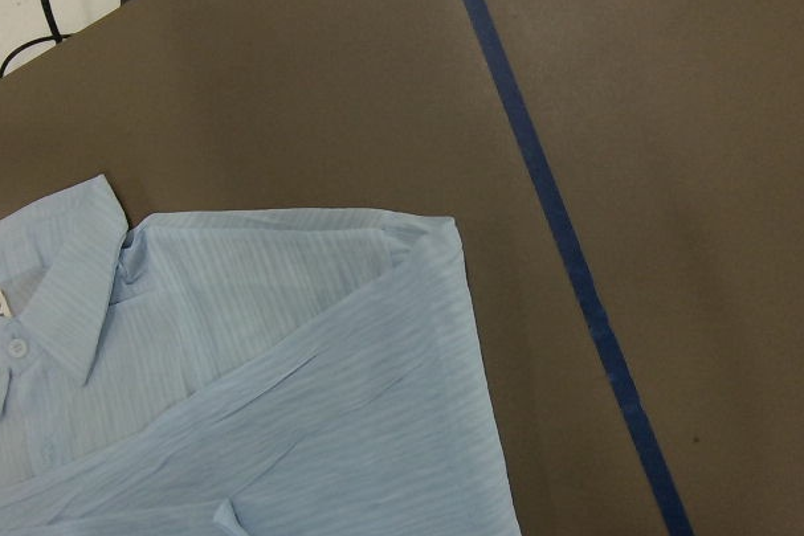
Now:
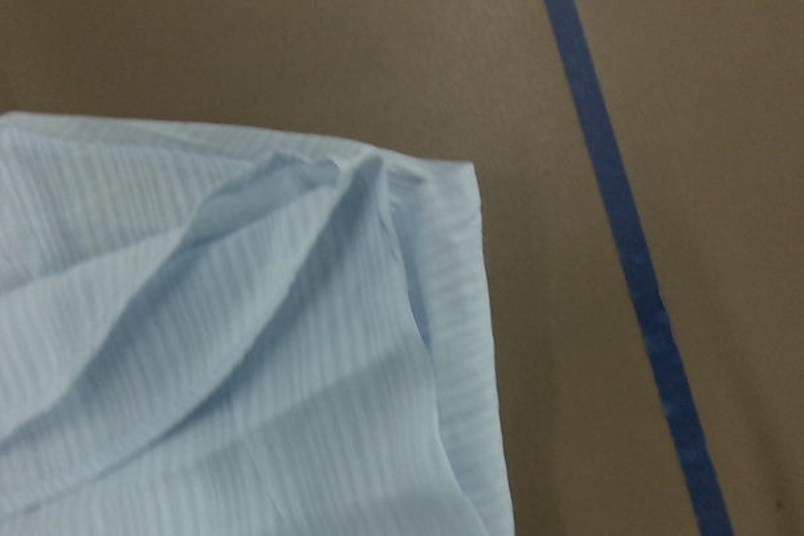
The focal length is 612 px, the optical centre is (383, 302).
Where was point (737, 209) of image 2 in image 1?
[650, 228]
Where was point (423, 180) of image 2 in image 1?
[424, 232]
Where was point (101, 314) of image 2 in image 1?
[223, 344]
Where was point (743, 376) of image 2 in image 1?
[663, 349]
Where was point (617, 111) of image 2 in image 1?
[558, 166]
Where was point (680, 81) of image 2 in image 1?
[602, 139]
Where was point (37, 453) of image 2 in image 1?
[193, 439]
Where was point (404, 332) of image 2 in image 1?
[420, 339]
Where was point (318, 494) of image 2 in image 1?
[374, 453]
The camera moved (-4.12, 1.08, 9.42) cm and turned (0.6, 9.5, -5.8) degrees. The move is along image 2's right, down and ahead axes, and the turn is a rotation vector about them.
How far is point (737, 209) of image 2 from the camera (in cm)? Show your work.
Match in image 1: (650, 228)
Lens distortion: small
Without the rotation = (650, 228) rotated by (-0.6, -9.5, 5.8) degrees = (542, 259)
Disparity in x = 542 − 737 = -195 px
Pixels from centre = 542 − 383 = 159 px
Depth = (focal length × move right − pixels from centre × move ahead) ÷ disparity = (612 × (-4.12) − 159 × 9.42) ÷ (-195) = (-2521.44 − 1497.78) ÷ (-195) = -4019.22 ÷ (-195) = 20.6 cm
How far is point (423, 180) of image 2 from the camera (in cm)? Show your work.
Match in image 1: (424, 232)
Lens distortion: small
Without the rotation = (424, 232) rotated by (-0.6, -9.5, 5.8) degrees = (329, 238)
Disparity in x = 329 − 423 = -94 px
Pixels from centre = 329 − 383 = -54 px
Depth = (focal length × move right − pixels from centre × move ahead) ÷ disparity = (612 × (-4.12) − (-54) × 9.42) ÷ (-94) = (-2521.44 − (-508.68)) ÷ (-94) = -2012.76 ÷ (-94) = 21.4 cm
